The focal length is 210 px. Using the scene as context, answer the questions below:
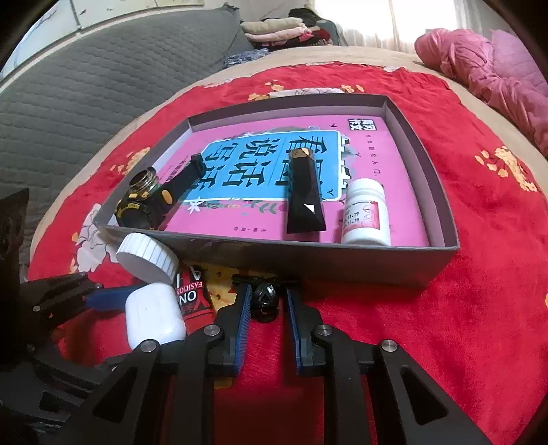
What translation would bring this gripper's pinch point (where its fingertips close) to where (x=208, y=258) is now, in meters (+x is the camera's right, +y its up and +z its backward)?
(-0.042, 0.021, -0.006)

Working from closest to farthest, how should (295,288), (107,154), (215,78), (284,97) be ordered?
(295,288) → (284,97) → (107,154) → (215,78)

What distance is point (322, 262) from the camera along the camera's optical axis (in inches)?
4.03

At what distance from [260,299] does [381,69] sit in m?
0.651

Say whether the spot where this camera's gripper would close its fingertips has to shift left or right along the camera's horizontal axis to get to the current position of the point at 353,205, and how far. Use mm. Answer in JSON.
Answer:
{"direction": "right", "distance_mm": 44}

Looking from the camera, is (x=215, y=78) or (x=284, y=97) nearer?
(x=284, y=97)

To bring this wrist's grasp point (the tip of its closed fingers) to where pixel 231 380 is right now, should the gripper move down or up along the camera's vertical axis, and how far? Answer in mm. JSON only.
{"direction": "down", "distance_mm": 42}

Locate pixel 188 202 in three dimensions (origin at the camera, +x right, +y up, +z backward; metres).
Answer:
(-0.077, 0.030, -0.186)

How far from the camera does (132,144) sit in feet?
1.207

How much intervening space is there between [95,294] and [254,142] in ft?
0.720

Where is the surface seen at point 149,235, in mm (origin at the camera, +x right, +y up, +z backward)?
(-84, 0, -129)

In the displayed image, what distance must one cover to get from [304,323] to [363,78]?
0.515m

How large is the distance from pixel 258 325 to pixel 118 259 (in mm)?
114

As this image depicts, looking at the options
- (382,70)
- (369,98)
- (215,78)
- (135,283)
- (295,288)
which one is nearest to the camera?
(295,288)

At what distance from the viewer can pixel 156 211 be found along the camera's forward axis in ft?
0.518

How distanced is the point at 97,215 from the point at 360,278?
25.5 centimetres

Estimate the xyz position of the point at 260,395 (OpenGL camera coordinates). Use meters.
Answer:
(-0.005, -0.082, -0.086)

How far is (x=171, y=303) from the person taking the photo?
5.01 inches

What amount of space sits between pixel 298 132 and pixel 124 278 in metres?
0.237

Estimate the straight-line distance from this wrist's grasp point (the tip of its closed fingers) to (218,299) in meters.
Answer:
0.035

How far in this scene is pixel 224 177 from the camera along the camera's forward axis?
7.66 inches

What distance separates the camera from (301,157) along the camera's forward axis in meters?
0.148

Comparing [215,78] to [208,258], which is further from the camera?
[215,78]

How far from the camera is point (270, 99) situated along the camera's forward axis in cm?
24.4

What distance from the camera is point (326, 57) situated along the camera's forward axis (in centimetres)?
66.0

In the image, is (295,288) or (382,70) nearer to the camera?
(295,288)

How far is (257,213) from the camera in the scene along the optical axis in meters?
0.155
